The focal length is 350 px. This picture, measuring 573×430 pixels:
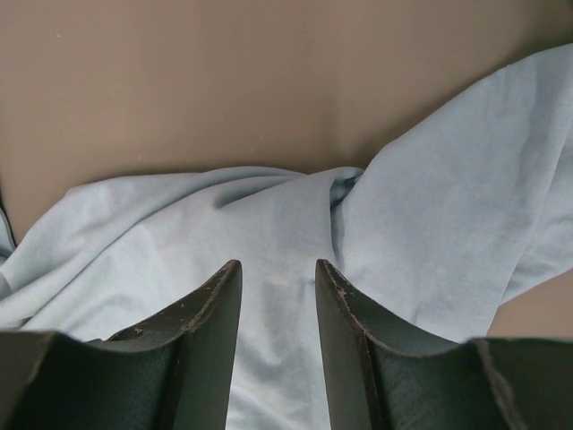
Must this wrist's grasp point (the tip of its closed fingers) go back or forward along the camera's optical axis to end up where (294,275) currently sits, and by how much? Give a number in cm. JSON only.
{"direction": "forward", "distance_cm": 5.7}

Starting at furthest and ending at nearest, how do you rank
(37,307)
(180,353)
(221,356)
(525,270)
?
(37,307)
(525,270)
(221,356)
(180,353)

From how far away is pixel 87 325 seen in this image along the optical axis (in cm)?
28.3

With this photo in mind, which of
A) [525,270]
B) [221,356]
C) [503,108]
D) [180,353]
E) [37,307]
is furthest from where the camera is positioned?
[37,307]

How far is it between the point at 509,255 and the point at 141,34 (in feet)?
0.869

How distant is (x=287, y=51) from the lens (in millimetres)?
211

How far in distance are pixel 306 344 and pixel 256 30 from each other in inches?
7.93

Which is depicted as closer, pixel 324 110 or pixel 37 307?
pixel 324 110

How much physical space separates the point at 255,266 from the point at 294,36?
13.8cm

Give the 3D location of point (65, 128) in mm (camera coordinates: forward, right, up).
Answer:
(257, -163, 66)

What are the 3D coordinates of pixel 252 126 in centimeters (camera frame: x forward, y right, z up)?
(22.7, -2.2, 5.9)

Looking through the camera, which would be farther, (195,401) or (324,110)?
(324,110)

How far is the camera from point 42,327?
27.9 centimetres

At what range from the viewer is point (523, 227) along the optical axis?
19.0 cm

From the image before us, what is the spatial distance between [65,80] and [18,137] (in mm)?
65

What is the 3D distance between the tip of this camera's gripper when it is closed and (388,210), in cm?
7.7

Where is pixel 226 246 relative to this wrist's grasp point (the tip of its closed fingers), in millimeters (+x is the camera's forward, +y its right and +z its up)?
(41, -29, 5)

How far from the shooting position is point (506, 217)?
0.632 ft

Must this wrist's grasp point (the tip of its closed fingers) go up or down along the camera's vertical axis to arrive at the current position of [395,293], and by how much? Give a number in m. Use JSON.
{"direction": "down", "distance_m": 0.023}

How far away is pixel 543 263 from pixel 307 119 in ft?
0.538

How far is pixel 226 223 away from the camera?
185 millimetres

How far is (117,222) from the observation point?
0.751 feet

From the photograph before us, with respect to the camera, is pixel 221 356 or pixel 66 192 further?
pixel 66 192

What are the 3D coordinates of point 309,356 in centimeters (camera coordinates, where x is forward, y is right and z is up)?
(23.4, 1.5, -9.3)

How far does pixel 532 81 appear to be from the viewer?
0.576ft

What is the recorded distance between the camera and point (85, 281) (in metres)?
0.252

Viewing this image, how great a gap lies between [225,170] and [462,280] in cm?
15.9
